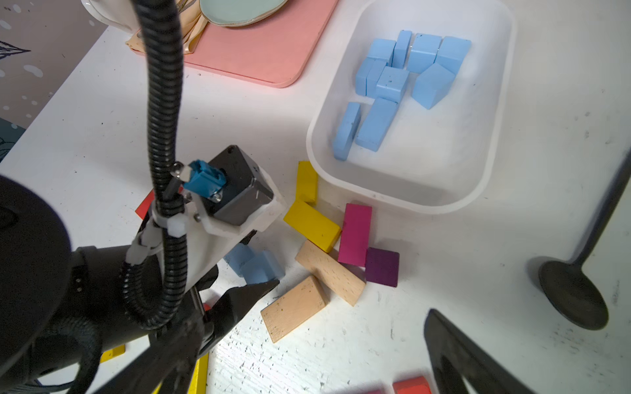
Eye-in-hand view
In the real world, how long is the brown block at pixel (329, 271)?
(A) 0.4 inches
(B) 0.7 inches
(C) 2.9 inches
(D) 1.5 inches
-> C
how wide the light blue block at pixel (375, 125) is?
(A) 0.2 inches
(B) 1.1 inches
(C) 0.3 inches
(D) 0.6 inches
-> B
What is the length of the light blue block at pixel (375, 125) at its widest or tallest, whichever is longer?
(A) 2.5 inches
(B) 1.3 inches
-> A
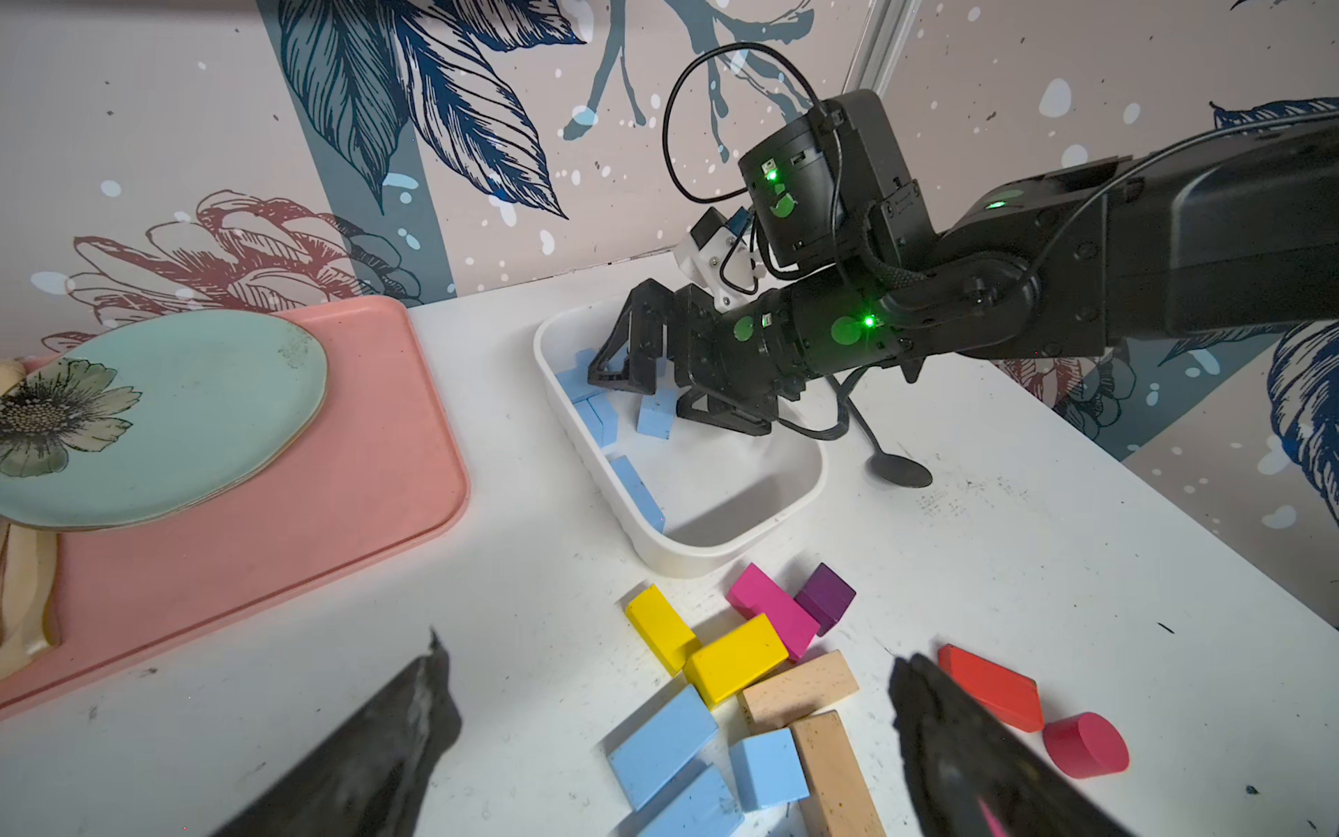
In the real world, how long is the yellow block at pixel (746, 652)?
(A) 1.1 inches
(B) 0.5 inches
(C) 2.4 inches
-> C
